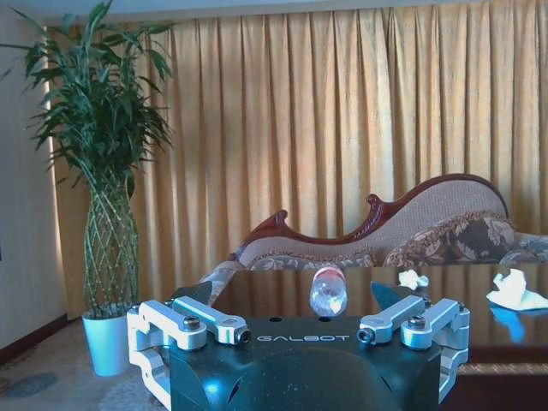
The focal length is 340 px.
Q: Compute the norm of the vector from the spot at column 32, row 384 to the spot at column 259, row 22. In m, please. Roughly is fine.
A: 2.78 metres
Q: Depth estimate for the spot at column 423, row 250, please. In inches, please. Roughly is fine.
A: 70 inches
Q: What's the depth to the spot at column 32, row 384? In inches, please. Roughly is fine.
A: 74 inches
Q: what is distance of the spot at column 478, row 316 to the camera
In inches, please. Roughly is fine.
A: 22 inches
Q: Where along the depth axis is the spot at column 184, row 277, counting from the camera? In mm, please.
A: 2670 millimetres
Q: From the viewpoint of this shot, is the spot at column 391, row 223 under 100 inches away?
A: yes
